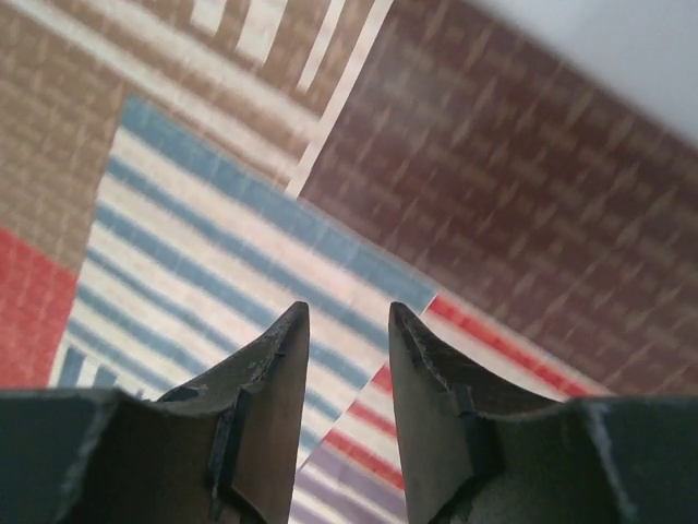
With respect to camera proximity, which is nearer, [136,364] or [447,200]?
[447,200]

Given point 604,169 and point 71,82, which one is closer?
point 604,169

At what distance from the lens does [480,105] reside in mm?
140

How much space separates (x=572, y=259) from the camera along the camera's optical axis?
0.151 metres

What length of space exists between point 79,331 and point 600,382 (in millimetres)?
259

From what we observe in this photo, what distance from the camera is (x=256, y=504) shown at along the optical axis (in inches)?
2.80

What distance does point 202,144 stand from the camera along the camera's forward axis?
17.2cm

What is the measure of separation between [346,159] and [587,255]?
0.093 m

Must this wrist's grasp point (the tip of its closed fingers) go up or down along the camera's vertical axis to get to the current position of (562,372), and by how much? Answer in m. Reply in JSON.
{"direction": "down", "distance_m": 0.027}

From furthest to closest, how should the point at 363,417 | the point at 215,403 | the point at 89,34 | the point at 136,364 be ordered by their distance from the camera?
1. the point at 136,364
2. the point at 363,417
3. the point at 89,34
4. the point at 215,403

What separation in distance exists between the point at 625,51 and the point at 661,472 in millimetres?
135

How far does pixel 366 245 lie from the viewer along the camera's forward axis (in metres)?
0.170

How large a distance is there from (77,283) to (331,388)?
0.470 feet

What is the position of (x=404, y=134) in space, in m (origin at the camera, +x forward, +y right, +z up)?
(0.151, 0.018, 0.045)

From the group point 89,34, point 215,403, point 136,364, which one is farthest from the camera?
point 136,364

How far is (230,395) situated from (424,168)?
0.356 ft

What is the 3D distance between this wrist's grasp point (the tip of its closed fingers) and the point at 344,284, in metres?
0.031

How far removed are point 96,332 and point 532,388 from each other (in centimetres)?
22.2

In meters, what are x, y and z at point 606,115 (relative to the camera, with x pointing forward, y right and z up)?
(0.132, 0.080, 0.046)

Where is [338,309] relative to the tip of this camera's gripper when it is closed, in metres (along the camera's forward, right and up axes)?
(0.035, -0.004, -0.004)

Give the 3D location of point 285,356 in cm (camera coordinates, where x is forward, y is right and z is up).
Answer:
(9.8, -1.5, -2.2)

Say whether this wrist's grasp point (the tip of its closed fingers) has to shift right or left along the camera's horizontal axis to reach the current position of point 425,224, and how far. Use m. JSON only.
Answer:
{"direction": "right", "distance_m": 0.030}

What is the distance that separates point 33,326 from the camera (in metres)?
0.243

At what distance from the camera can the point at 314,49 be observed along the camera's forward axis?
0.147m

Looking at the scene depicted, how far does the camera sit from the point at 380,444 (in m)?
0.208

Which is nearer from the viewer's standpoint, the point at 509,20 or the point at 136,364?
the point at 509,20

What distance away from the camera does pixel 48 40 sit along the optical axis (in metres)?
0.173
